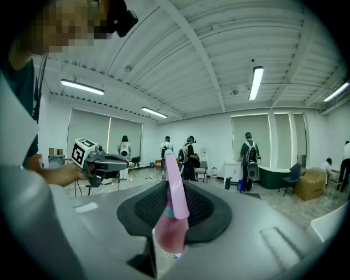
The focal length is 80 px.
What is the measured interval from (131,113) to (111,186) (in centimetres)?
352.8

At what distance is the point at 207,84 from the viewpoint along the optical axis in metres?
1.897

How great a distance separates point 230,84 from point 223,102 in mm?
1024

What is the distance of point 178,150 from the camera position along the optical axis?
4.443m

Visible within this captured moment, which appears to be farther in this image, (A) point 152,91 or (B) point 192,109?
(B) point 192,109

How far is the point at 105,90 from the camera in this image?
194.7 centimetres

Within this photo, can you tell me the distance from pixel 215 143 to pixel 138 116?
13.690 ft

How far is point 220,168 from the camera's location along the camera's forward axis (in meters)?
3.123

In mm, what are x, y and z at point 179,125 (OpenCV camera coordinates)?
(292, -850, 4497)

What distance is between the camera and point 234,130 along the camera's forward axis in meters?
2.943

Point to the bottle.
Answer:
[173, 221]

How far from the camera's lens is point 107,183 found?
84.27 inches

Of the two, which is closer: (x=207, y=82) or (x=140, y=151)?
(x=207, y=82)

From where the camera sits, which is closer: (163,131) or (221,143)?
(221,143)

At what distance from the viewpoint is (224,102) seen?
260.6cm

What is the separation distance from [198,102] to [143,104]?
2.166 meters

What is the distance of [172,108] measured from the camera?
3456 mm

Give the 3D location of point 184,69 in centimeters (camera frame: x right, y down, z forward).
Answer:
(22.3, -155.1, 146.7)
